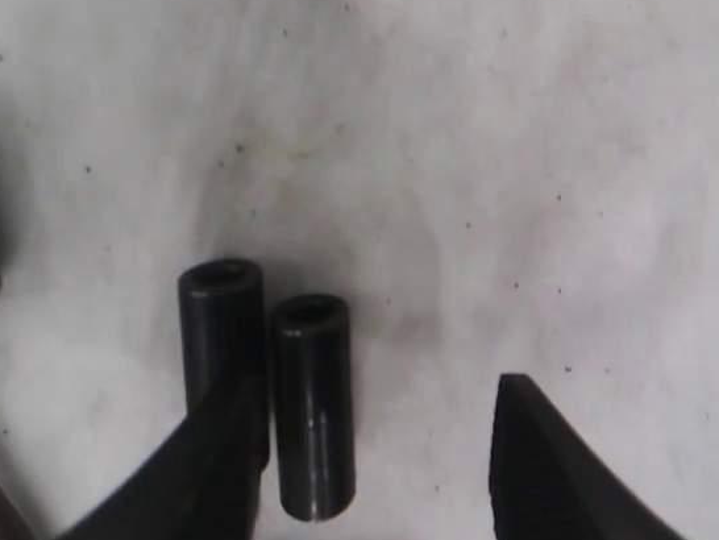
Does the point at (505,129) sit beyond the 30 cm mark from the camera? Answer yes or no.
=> no
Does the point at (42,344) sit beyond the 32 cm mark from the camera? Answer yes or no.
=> no
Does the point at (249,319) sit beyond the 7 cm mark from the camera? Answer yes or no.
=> yes
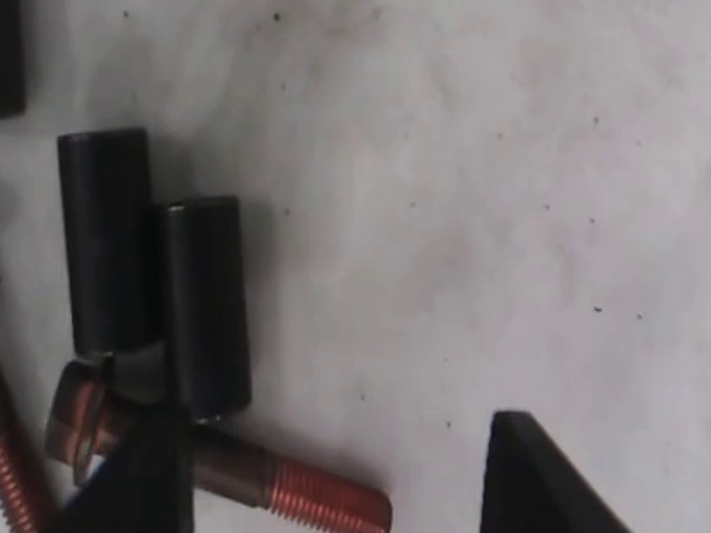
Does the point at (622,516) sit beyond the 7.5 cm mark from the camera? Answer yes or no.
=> yes
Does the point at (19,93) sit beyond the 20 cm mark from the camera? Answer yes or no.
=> no
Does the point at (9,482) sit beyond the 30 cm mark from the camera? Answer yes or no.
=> no
